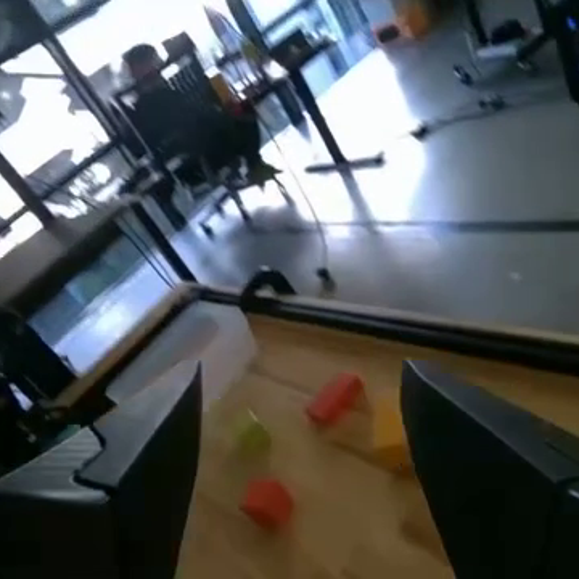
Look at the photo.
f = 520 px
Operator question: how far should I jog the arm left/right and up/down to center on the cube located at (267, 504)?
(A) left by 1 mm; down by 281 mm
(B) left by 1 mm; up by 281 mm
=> A
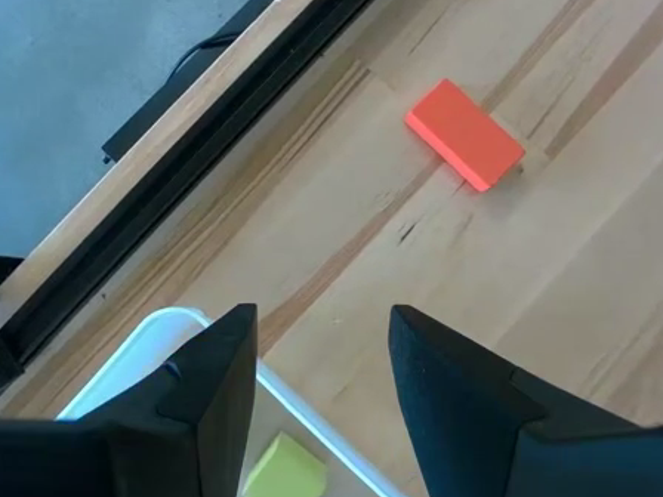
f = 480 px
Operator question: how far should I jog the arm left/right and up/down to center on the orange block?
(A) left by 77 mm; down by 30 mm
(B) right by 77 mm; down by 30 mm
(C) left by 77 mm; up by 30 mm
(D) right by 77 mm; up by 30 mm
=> D
